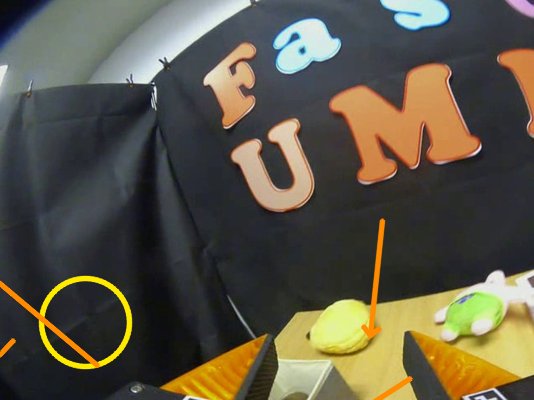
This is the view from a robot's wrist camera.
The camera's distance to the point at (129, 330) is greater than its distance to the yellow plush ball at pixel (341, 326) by 19.1 centimeters.
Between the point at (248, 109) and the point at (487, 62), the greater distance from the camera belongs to the point at (248, 109).
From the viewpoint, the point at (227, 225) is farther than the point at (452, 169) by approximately 49.5 centimeters.
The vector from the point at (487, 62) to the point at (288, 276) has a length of 104.9 centimeters.
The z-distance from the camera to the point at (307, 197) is 85.9 centimeters.
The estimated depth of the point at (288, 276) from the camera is 97.8 centimeters.
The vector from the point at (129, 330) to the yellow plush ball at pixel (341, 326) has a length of 68.1 centimeters.
